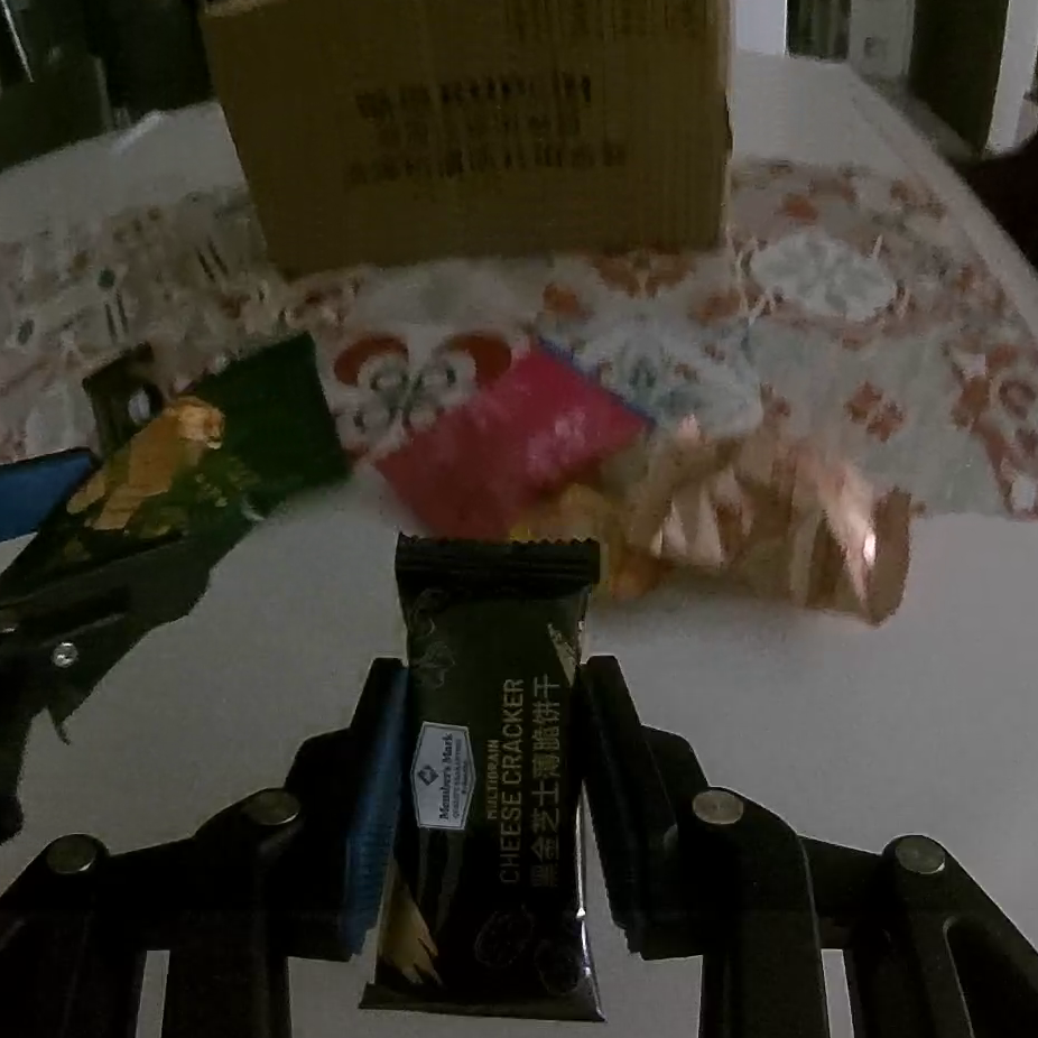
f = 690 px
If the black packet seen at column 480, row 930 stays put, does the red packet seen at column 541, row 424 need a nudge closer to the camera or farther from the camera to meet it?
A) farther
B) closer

B

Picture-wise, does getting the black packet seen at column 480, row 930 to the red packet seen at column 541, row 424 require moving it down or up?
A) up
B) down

A

